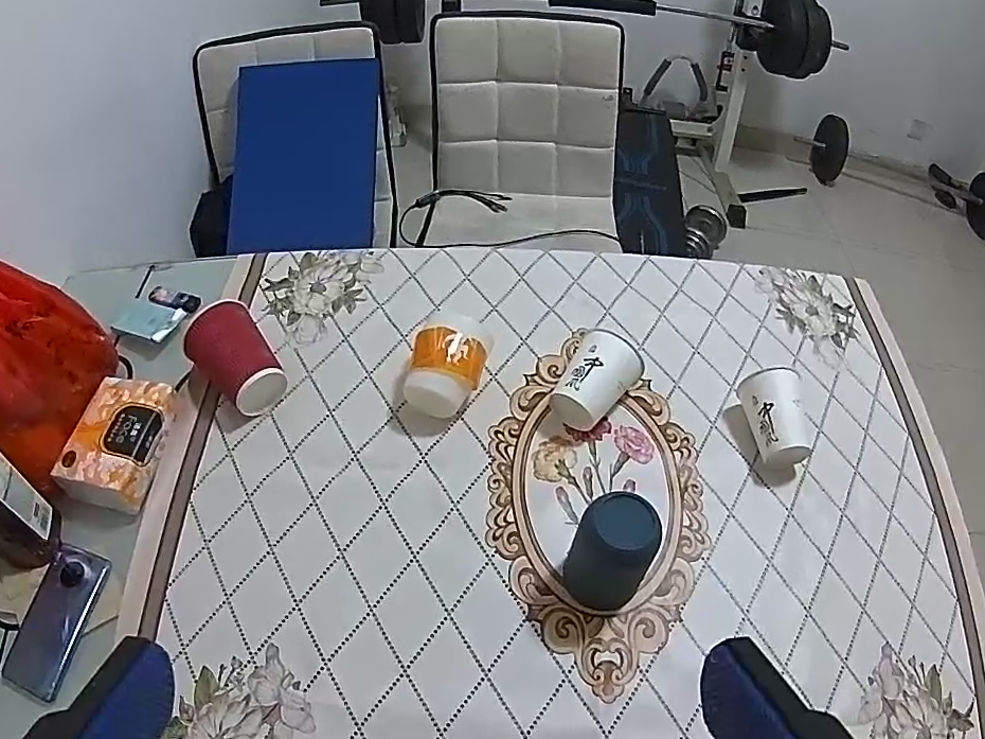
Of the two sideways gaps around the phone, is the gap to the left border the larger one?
No

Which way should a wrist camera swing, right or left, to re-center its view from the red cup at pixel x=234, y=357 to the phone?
Left

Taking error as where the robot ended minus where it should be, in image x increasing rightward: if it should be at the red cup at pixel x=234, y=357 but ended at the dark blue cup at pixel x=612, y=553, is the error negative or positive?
Positive

